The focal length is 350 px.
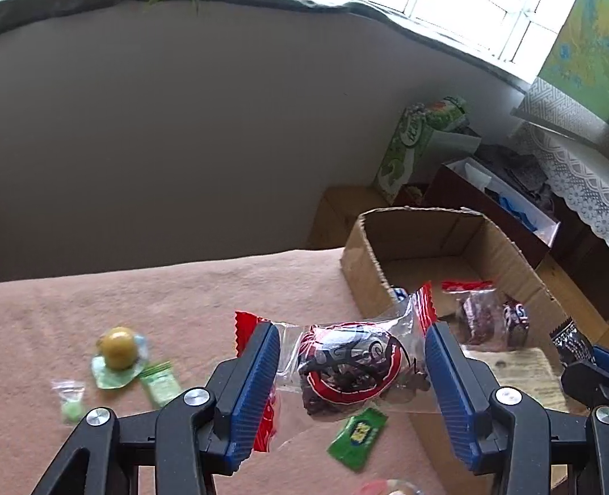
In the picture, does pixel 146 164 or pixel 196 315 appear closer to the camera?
pixel 196 315

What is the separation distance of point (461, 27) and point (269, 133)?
1.453 m

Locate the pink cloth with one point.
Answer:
[19,430]

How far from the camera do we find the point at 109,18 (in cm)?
40.6

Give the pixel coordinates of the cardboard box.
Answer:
(506, 253)

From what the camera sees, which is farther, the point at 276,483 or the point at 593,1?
the point at 593,1

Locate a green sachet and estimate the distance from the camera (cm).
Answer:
[356,436], 20.6 cm

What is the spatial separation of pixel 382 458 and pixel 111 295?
0.755ft

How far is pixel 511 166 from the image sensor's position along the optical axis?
2.859 feet

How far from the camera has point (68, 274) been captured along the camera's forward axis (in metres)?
0.718

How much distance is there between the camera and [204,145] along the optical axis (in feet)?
2.152

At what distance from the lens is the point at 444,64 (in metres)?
0.710

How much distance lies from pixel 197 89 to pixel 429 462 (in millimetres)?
633

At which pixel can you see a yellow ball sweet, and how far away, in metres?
(117, 349), 0.200 metres

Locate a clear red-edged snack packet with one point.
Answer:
(348, 362)

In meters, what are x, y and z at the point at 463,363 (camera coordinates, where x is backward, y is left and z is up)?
(-0.085, -0.043, -0.032)

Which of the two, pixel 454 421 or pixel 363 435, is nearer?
pixel 454 421

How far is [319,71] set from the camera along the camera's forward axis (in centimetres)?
63.0

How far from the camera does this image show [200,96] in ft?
1.894

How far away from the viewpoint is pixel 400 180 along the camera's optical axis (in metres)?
0.832

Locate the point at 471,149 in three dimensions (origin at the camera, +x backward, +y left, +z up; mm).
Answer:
(-798, -425, 255)

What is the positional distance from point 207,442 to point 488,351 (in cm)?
24.5
